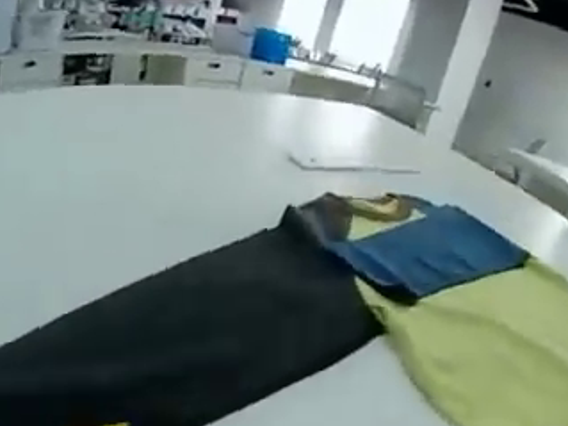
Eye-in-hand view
The big white table at <75, 195> or the point at <298, 360>: which one is farther away from the camera?

big white table at <75, 195>

Are the camera and the point at <543, 109> separated by more than 2000 millimeters? Write 1 for yes and 0 for no.

1

Which object, the point at <433, 417> or the point at <543, 257>, has more distance to the camera?

point at <543, 257>

Which of the point at <486, 154> and the point at <412, 323> is at the greater distance from the camera?

point at <486, 154>

how far away is the point at <310, 359> from the camera in this shot
Report lengths in mm. A rough figure will do. Digits only.

220

